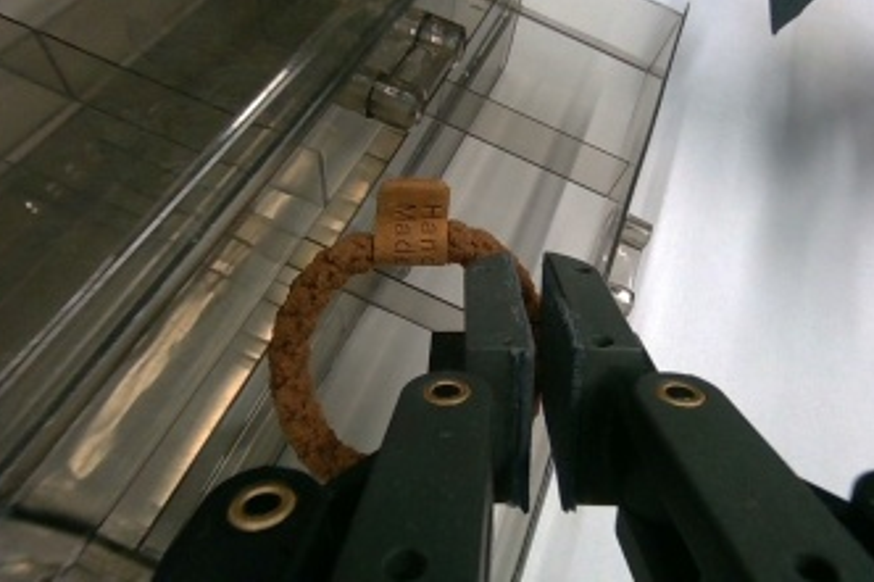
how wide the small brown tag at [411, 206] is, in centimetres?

approx. 1.2 cm

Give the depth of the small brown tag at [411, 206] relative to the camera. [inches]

approx. 4.0 in

